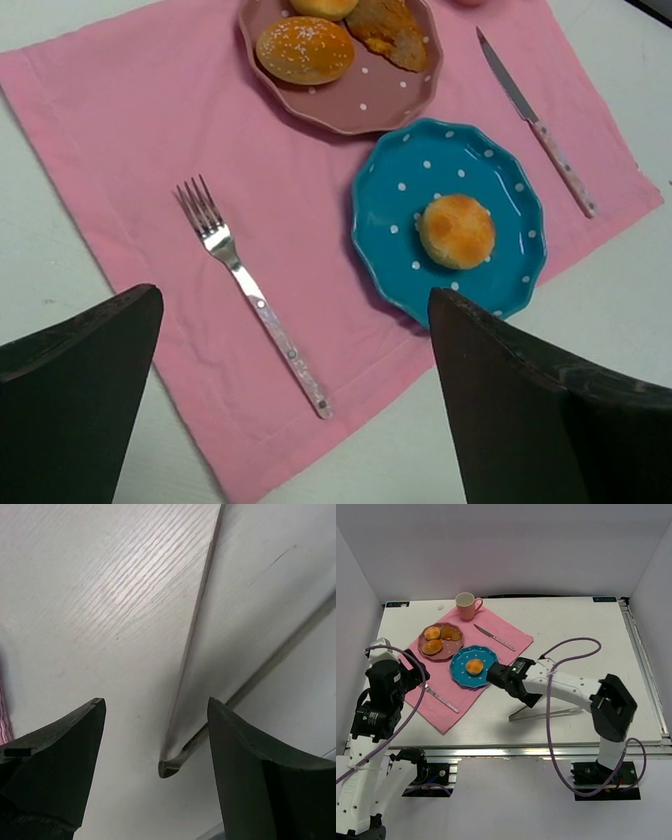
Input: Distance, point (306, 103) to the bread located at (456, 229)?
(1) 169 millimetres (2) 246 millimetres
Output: (1) 169 millimetres
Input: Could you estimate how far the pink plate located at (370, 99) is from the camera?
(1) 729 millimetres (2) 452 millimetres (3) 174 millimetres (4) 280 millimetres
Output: (2) 452 millimetres
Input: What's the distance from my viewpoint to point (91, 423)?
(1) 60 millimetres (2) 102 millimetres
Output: (2) 102 millimetres
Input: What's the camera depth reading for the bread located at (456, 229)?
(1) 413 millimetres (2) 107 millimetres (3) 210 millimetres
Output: (1) 413 millimetres
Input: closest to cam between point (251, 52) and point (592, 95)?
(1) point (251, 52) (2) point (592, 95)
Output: (1) point (251, 52)
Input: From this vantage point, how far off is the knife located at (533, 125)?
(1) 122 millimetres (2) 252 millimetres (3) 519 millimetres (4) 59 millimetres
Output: (3) 519 millimetres
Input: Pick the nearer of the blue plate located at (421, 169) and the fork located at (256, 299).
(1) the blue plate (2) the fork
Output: (2) the fork
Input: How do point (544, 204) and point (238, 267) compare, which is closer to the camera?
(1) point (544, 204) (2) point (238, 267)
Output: (2) point (238, 267)
